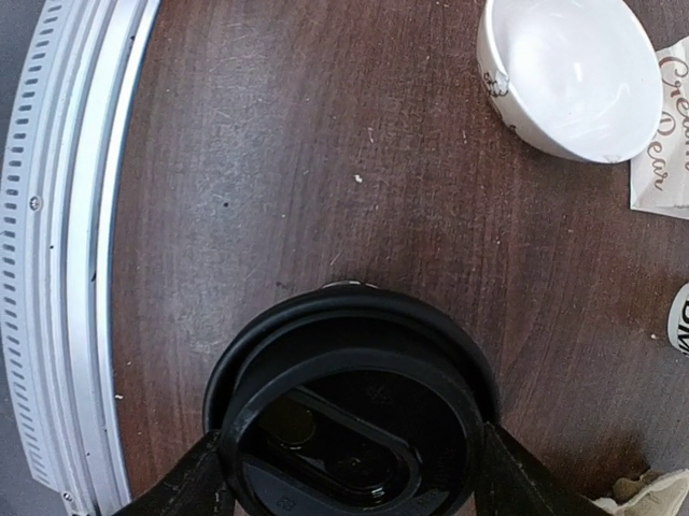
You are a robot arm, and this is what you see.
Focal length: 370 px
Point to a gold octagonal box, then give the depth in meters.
I don't see any gold octagonal box in this image.

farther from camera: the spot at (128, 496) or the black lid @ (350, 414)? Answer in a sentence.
The farther one is the spot at (128, 496).

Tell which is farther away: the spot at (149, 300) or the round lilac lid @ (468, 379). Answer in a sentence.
I can't spot any round lilac lid.

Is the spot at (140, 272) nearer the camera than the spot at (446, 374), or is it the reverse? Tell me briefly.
Closer: the spot at (446, 374)

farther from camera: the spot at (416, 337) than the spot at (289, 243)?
No.

